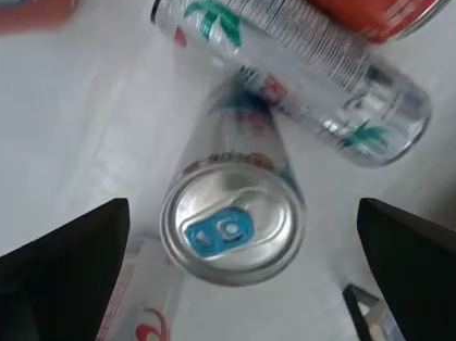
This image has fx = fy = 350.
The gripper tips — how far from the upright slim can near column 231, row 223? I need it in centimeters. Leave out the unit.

2.0

